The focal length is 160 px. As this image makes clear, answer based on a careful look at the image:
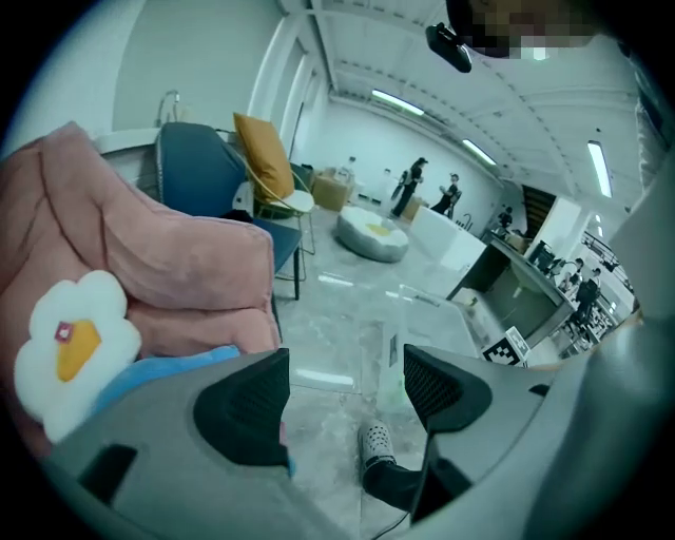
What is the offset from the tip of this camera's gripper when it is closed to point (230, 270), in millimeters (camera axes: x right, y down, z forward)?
(-212, -56, 140)

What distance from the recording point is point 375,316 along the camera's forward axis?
3.330ft

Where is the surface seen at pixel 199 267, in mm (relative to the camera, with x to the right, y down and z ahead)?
(-248, -8, 219)

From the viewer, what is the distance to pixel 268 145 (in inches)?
26.71

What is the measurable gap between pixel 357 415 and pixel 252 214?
1446 millimetres

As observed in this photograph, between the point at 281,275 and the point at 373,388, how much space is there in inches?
34.36

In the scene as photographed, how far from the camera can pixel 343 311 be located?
97.3 cm

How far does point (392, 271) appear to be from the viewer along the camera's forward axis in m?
1.563

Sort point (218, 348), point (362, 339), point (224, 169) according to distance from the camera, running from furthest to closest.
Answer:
point (362, 339) → point (224, 169) → point (218, 348)

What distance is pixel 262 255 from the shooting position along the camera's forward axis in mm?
294

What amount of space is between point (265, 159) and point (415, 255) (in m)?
2.044

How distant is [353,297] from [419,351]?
103.3 centimetres

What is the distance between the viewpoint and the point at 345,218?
1.587 metres

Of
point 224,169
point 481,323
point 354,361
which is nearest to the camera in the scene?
point 224,169

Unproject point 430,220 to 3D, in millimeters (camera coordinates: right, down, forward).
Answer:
(1537, -912, 2581)

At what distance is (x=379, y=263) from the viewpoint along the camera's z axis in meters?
1.617

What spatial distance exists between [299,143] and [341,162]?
1.699 meters

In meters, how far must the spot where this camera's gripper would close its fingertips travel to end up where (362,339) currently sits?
0.816

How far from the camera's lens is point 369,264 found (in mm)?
1537

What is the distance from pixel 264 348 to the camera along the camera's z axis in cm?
27.5

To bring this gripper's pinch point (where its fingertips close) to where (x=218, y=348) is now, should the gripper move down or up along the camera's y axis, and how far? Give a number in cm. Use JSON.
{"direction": "down", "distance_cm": 8.8}

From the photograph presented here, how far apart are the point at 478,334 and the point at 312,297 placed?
1505 mm

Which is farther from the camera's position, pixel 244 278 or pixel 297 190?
pixel 297 190

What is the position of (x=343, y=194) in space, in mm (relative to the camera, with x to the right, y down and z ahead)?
(-23, -1289, 2500)

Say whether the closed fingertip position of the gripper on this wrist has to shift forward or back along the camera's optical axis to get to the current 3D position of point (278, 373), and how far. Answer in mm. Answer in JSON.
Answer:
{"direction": "back", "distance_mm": 40}

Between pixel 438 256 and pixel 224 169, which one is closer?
pixel 224 169

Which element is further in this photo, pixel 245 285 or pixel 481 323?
pixel 481 323
